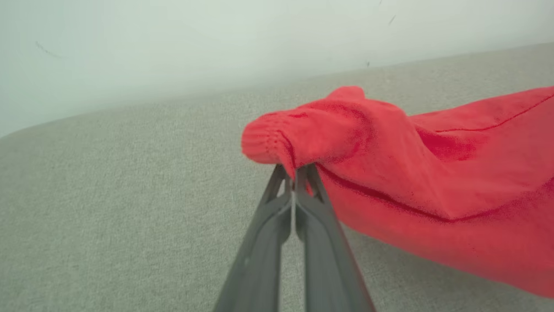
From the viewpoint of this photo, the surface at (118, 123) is 31.2 centimetres away.
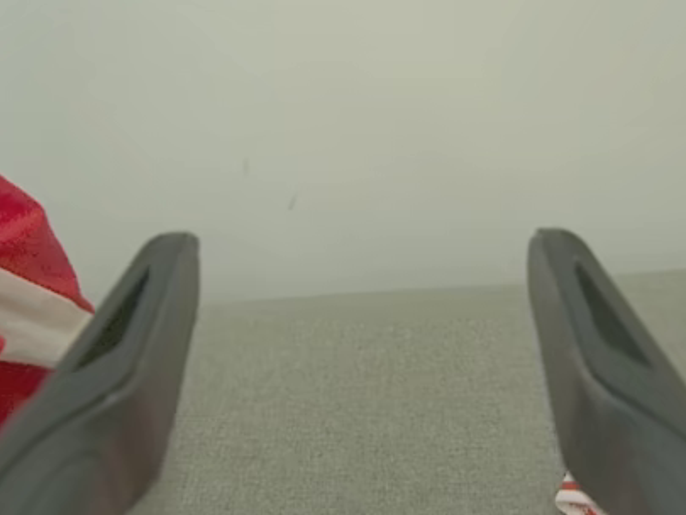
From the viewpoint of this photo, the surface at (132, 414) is 8.5 centimetres away.
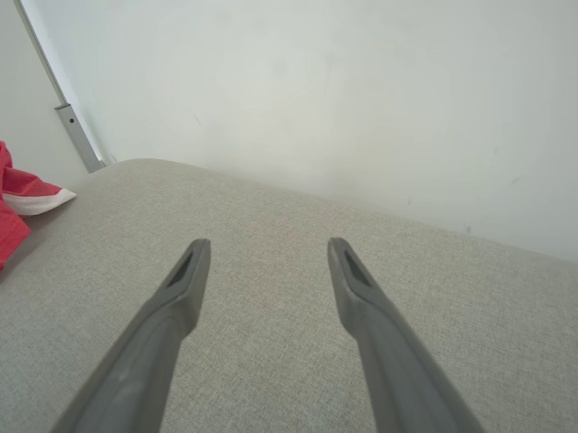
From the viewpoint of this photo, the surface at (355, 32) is 37.5 centimetres away.
